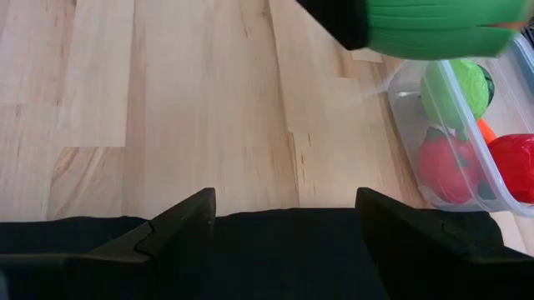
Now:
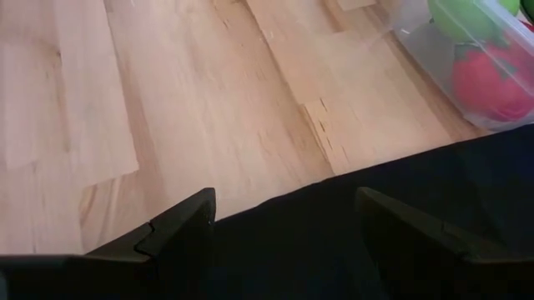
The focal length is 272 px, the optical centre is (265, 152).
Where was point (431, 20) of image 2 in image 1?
[419, 96]
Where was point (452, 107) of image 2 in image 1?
[412, 175]
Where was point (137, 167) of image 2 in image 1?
[123, 144]
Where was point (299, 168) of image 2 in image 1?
[272, 190]
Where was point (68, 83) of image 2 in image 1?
[77, 37]
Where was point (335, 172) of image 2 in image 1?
[300, 204]
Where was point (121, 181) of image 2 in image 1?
[104, 152]
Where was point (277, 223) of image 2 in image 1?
[238, 234]
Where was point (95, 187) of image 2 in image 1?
[76, 150]
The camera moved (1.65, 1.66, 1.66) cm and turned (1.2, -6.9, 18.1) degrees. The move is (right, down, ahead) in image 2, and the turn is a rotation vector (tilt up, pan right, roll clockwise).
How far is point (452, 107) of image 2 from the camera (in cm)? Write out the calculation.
Match in image 1: (412, 175)
Lens distortion: small
Corrected for the turn = (412, 175) rotated by (-1.2, 6.9, -18.1) degrees = (458, 127)
Parallax in y = 127 - 107 = 20 px
Pixels from centre = 127 - 152 = -25 px
Depth = (focal length × move down - pixels from centre × move ahead) / parallax = (272 × 1.66 - (-25) × 1.66) / 20 = (451.52 - (-41.5)) / 20 = 493.02 / 20 = 24.7 cm
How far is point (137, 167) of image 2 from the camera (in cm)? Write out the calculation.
Match in image 1: (123, 144)
Lens distortion: small
Corrected for the turn = (123, 144) rotated by (-1.2, 6.9, -18.1) degrees = (167, 187)
Parallax in x = 167 - 137 = 30 px
Pixels from centre = 167 - 265 = -98 px
Depth = (focal length × move right - pixels from centre × move ahead) / parallax = (272 × 1.65 - (-98) × 1.66) / 30 = (448.8 - (-162.68)) / 30 = 611.48 / 30 = 20.4 cm
